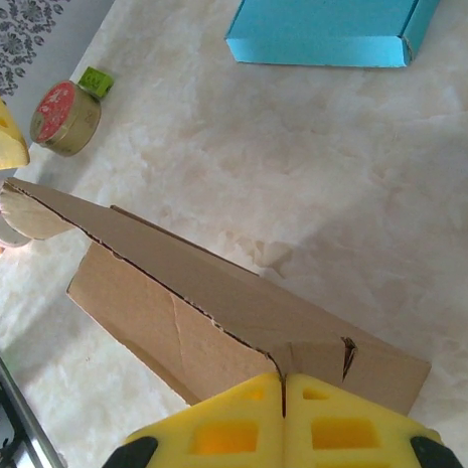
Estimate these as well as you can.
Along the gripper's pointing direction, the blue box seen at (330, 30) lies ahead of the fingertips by 314 mm.
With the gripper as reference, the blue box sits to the right.
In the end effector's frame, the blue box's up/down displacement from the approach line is 92 mm up.
